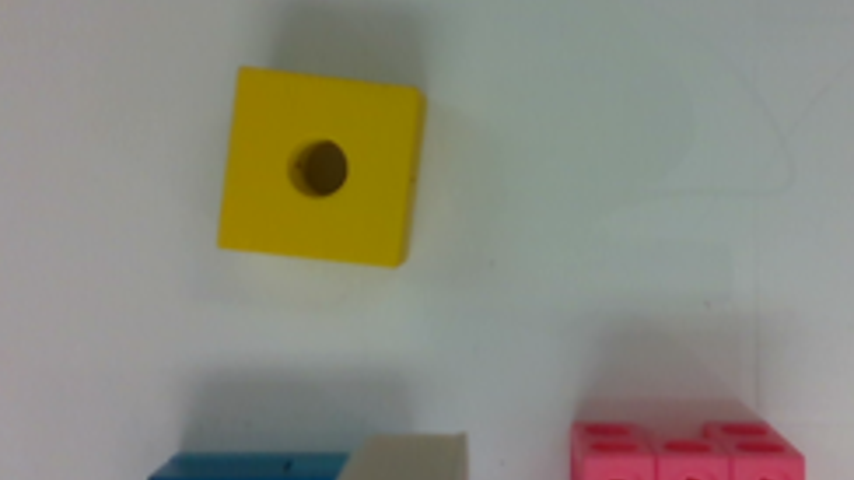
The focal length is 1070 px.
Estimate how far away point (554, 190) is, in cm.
31.2
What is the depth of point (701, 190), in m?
0.31
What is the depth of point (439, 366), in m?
0.31
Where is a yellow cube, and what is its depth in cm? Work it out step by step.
Pixel: (327, 148)
Edges: (227, 157), (415, 179)
Size in pixels = √((415 − 227)² + (179 − 157)²) = 189 px
True size ≈ 4.9 cm
Depth = focal length × true size ÷ size in pixels = 1070 × 4.9 ÷ 189 = 27.7 cm
